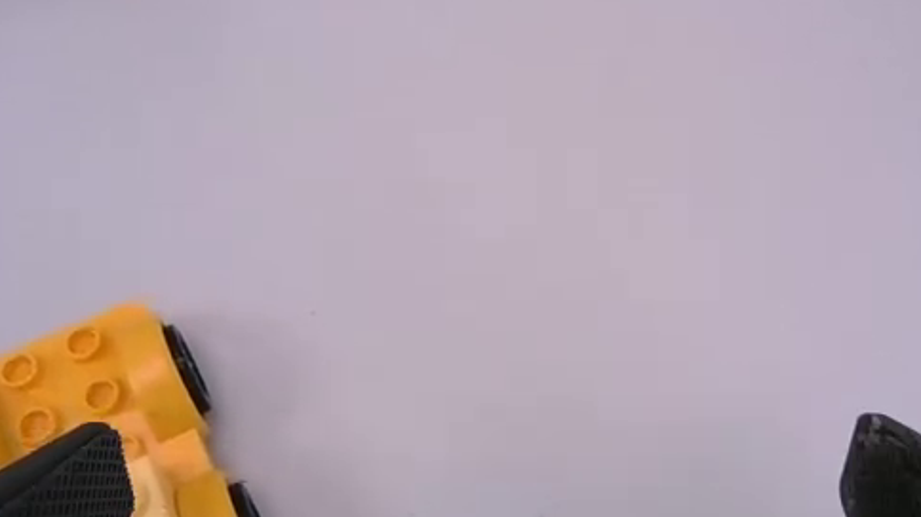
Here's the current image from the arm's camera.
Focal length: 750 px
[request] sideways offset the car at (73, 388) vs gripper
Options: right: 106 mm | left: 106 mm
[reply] left: 106 mm
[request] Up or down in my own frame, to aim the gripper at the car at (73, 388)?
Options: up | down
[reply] down
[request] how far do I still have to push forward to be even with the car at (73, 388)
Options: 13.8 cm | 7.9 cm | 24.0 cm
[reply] 7.9 cm
